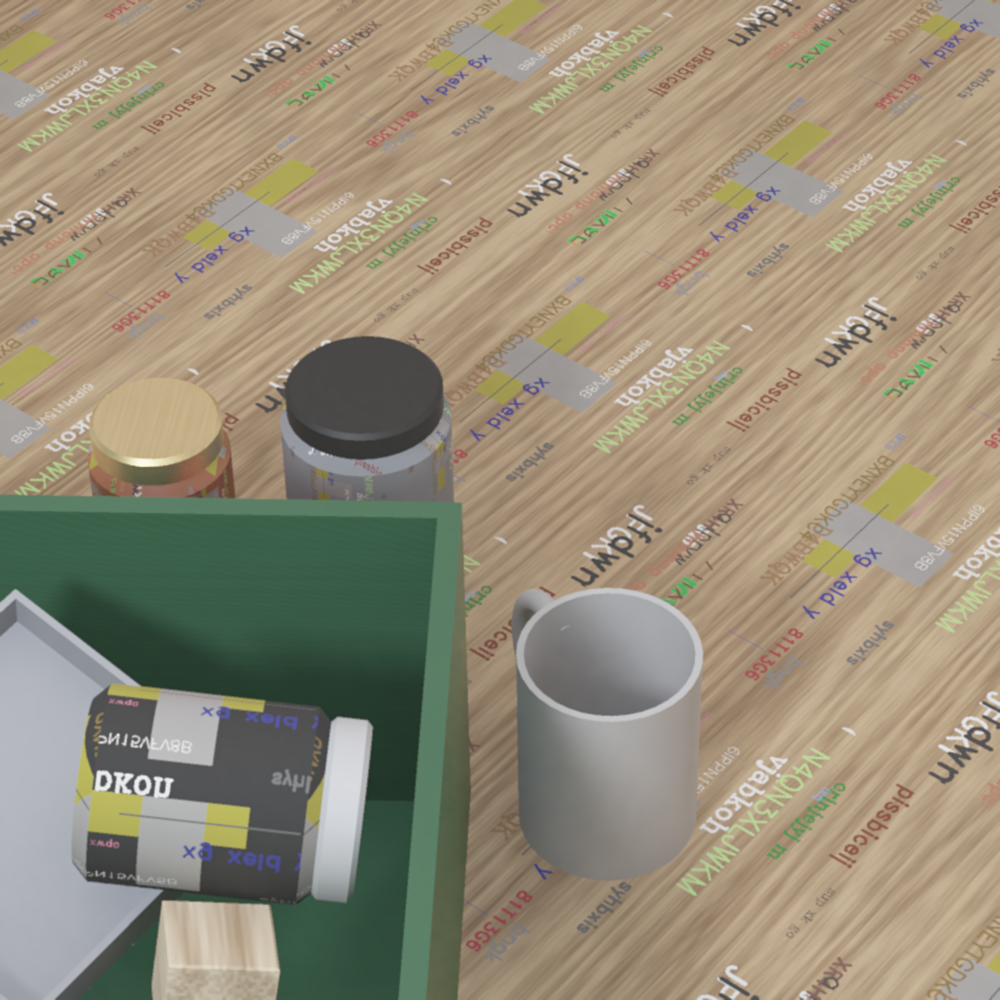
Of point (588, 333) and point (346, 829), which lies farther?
point (588, 333)

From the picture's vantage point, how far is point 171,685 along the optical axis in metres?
1.323

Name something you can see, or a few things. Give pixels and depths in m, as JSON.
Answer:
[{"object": "jar", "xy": [219, 796], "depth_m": 1.127}, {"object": "mug", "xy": [606, 766], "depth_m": 1.288}]

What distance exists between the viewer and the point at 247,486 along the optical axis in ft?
4.979

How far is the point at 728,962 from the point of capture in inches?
51.30

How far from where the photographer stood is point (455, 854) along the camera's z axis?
4.115ft

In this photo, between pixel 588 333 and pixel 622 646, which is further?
pixel 588 333

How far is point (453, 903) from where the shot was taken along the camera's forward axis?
4.087 ft

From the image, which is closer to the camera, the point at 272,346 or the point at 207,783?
the point at 207,783

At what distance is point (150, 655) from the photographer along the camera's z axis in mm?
1311

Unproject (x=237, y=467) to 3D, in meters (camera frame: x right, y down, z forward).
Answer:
(-0.126, -0.016, 1.528)

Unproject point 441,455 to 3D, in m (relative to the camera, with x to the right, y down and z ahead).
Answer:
(-0.026, -0.019, 1.391)

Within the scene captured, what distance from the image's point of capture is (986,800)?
1.365 meters

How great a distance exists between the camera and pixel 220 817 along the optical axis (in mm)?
1127

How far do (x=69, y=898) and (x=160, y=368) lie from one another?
0.451m

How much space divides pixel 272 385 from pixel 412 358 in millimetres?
189

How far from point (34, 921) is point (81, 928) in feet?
0.058

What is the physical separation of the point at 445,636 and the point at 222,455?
203 millimetres
